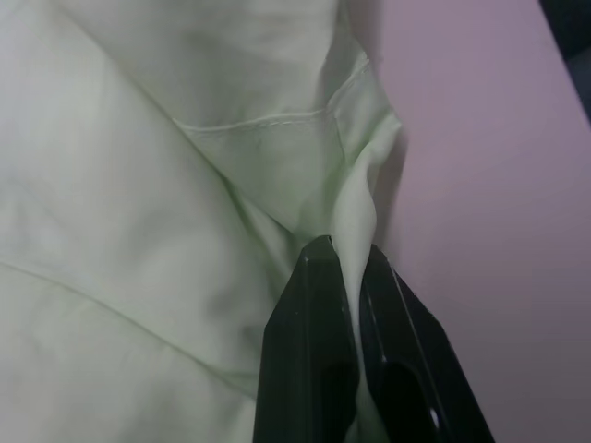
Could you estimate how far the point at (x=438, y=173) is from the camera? Depth: 3.9 inches.
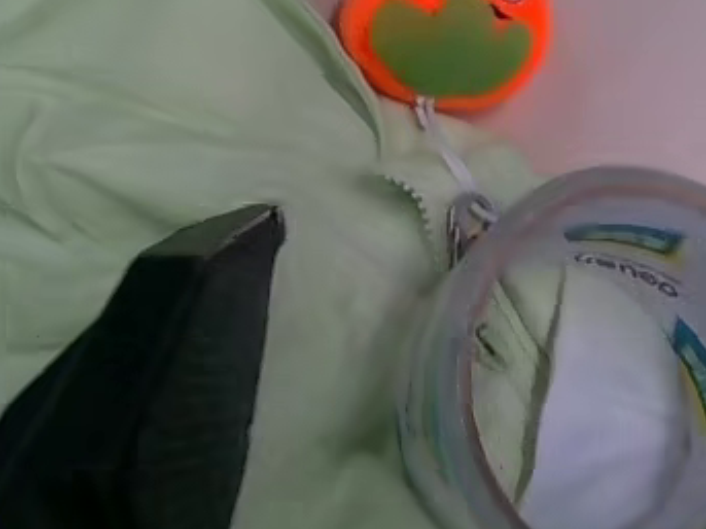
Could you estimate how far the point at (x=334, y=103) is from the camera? Depth: 9.8 inches.
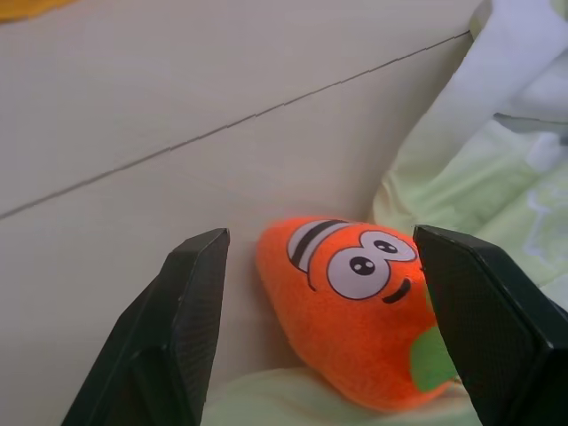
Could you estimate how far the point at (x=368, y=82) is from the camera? Depth: 9.2 inches.
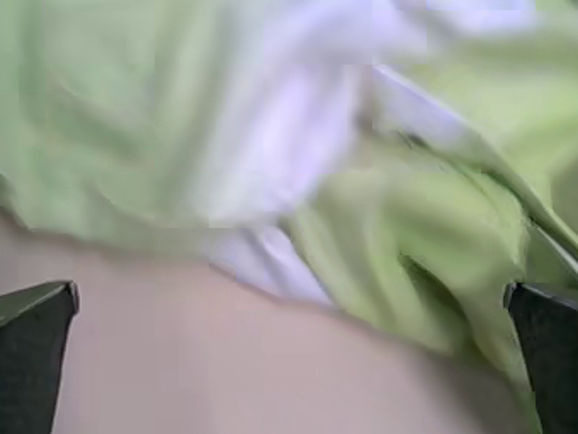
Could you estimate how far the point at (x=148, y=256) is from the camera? Depth: 10.4 inches.
